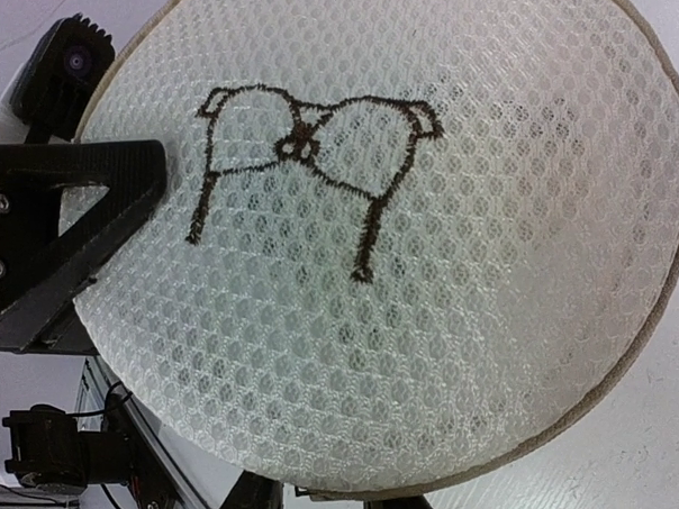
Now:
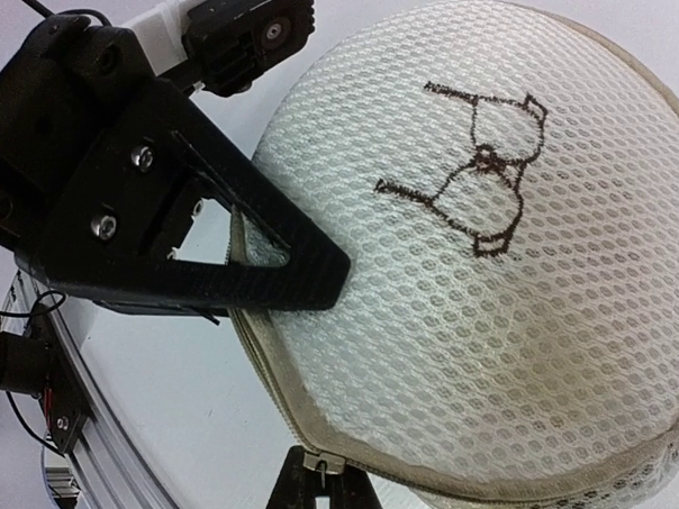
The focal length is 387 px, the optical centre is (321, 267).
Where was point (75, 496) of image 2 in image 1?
out of view
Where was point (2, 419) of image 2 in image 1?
[96, 500]
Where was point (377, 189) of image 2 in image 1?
moved
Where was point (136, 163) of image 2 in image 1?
moved
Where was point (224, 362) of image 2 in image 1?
hidden
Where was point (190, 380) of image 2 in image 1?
hidden
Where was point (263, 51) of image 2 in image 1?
moved
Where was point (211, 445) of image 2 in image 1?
out of view
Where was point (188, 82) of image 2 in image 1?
moved
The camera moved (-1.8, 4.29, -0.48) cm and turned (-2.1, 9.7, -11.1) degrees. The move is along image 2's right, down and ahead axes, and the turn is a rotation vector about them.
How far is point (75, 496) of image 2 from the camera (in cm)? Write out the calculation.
Match in image 1: out of view, so can't triangulate
Depth ≈ 28.3 cm
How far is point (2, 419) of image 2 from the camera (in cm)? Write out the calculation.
Match in image 1: (96, 500)
Lens distortion: too large to triangulate
Depth ≈ 40.1 cm
